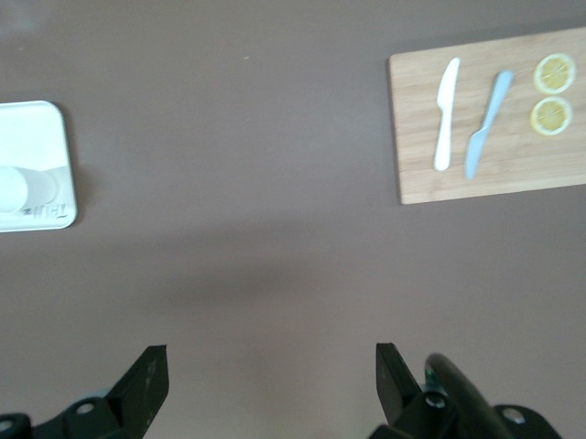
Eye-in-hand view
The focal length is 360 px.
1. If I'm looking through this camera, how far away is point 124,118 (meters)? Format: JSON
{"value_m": 0.602}
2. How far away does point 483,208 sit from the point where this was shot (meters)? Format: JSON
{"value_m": 0.595}
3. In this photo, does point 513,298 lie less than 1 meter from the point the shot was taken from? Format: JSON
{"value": true}
